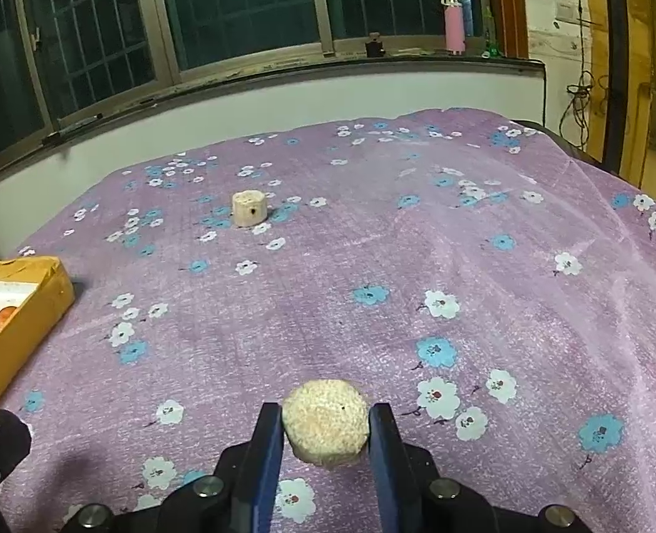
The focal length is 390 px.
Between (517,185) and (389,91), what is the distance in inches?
38.43

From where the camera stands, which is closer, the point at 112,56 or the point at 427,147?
the point at 427,147

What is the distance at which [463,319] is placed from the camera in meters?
0.21

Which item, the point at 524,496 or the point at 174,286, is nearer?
the point at 524,496

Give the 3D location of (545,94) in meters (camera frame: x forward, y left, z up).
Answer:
(1.139, -0.777, 0.649)

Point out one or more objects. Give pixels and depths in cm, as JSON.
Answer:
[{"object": "sill", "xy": [328, 66], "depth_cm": 116.2}, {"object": "pink bottle", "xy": [454, 29], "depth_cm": 105.6}]

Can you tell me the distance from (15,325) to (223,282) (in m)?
0.18

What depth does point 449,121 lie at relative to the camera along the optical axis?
0.60 metres

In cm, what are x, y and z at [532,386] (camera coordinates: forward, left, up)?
(16.5, -10.2, -5.6)

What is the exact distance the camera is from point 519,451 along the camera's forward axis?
13.8cm

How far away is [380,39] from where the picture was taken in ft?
3.75

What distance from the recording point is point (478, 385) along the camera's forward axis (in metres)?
0.17

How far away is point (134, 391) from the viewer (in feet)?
0.66

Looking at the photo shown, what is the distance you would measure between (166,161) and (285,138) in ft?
0.71

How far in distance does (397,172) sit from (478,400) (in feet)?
0.99

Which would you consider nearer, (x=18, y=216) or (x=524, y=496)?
(x=524, y=496)

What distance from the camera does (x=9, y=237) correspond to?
1.46 metres

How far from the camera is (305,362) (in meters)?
0.20
